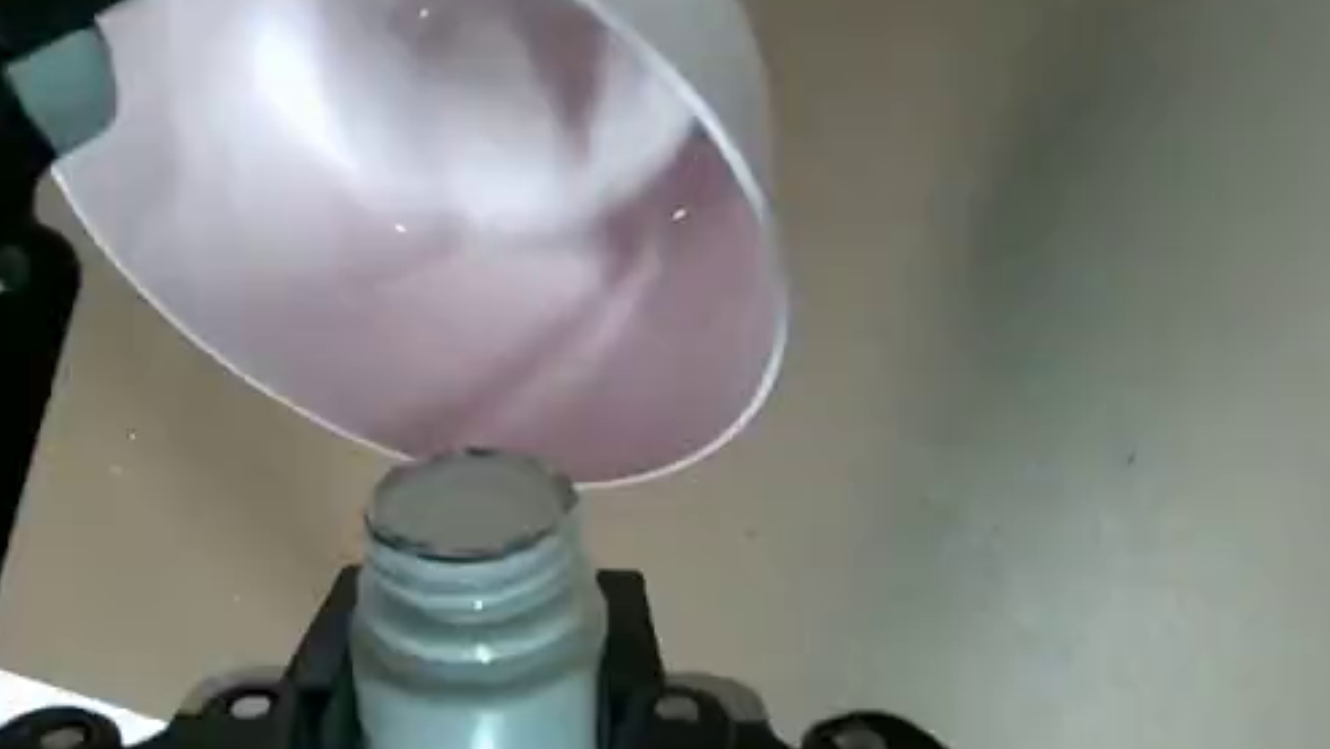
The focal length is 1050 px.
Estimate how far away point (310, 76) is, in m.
0.199
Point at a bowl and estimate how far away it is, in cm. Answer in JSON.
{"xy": [453, 198], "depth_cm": 21.1}
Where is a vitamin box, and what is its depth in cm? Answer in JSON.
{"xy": [472, 656], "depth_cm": 11.7}
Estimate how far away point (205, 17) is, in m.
0.180
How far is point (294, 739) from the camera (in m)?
0.105
